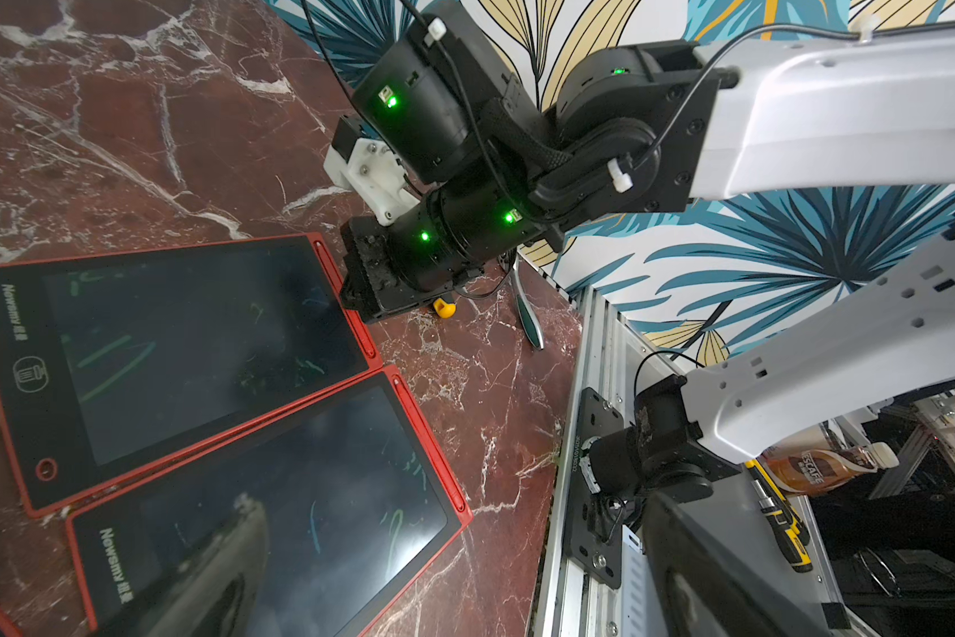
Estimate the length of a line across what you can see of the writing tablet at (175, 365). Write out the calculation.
Actual size ≈ 14.2 cm
Opposite edges: (130, 253), (207, 444)
Size in the image = sqrt((207 - 130)^2 + (444 - 253)^2) = 206 px
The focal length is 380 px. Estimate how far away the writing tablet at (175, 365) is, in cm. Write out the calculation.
Distance = focal length * actual size / size in the image = 380 * 14.2 / 206 = 26.2 cm
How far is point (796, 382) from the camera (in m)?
0.270
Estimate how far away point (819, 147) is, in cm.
17.0
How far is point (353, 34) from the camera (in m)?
0.578
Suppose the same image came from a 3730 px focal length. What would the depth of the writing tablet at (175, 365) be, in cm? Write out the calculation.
Distance = focal length * actual size / size in the image = 3730 * 14.2 / 206 = 257.1 cm
